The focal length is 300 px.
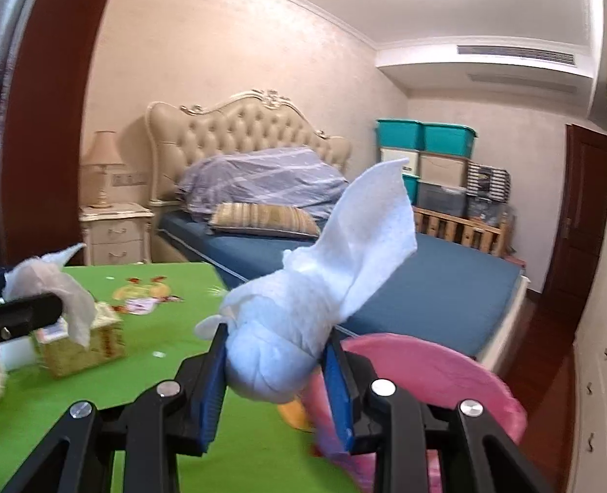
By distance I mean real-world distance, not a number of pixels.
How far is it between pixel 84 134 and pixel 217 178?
99.8 cm

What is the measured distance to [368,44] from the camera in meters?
3.097

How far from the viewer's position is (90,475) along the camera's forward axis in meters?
0.040

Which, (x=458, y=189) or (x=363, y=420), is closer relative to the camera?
(x=363, y=420)

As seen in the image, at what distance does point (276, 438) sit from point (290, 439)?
0.012m

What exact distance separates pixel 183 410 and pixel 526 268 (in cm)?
401.6

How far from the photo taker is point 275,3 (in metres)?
2.165

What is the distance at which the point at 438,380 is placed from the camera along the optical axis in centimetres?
35.1

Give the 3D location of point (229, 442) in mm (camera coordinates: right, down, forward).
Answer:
(-60, 167, 212)

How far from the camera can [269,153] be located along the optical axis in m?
2.038

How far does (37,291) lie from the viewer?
113 mm

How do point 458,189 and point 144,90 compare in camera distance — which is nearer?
point 144,90

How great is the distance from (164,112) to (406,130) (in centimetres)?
254.9

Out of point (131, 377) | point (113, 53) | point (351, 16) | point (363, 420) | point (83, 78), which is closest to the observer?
point (363, 420)

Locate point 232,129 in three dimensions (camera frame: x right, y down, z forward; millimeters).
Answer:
(-522, -896, 2128)

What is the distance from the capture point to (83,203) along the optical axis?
4.986 ft

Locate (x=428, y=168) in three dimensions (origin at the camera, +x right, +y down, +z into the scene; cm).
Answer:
(137.2, -85.9, 301.8)

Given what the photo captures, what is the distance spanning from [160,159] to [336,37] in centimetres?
238.7

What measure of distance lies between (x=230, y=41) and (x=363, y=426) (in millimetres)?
2686

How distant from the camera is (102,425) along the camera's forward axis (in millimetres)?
57

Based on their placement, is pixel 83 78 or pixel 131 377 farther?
pixel 83 78

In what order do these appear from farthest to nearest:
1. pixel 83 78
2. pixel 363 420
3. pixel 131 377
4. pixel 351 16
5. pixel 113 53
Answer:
pixel 351 16
pixel 113 53
pixel 83 78
pixel 131 377
pixel 363 420

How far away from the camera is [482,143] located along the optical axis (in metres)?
3.246
